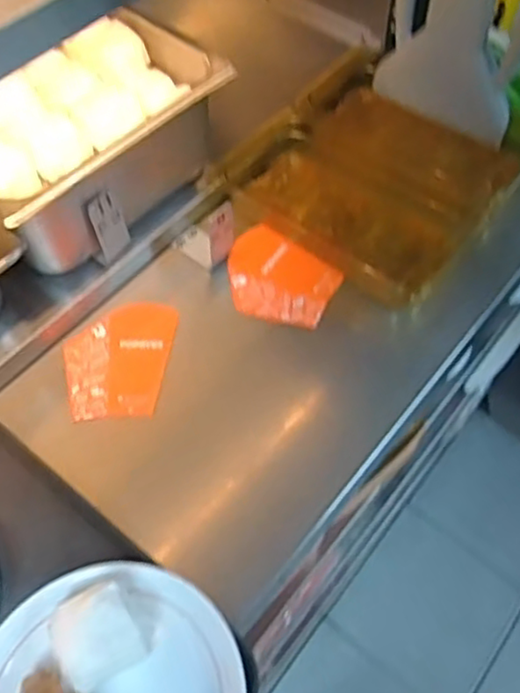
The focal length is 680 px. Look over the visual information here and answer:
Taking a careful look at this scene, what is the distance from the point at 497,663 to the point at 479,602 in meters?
0.108

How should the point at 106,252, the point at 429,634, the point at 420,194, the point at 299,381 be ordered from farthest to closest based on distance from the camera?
the point at 429,634 → the point at 299,381 → the point at 420,194 → the point at 106,252

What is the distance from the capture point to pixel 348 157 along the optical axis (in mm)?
891

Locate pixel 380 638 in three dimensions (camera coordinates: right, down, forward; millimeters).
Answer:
(232, 555, 1341)

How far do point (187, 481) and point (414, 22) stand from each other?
2.308 ft

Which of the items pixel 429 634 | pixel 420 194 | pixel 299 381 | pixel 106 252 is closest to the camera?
pixel 106 252

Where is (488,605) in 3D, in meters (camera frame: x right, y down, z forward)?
(0.451, 0.506, 1.368)

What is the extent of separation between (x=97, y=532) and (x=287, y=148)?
1.767ft

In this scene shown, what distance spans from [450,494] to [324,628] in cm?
38.3

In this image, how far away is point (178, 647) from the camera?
59.6 cm

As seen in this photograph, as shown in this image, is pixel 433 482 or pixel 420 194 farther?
pixel 433 482

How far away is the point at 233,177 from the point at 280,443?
40.3cm

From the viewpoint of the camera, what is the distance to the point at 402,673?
4.317ft

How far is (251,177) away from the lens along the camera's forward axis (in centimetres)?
87.2

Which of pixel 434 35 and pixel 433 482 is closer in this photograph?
pixel 434 35

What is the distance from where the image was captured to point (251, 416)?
3.289 ft

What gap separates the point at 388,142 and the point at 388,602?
911mm

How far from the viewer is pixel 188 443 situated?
996 millimetres

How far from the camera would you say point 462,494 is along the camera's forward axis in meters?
1.476

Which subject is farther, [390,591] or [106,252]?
[390,591]

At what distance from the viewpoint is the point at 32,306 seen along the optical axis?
79.6cm

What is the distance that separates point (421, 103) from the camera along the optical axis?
0.899 meters

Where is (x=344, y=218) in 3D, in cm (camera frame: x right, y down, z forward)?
(10.8, -16.4, 85.0)
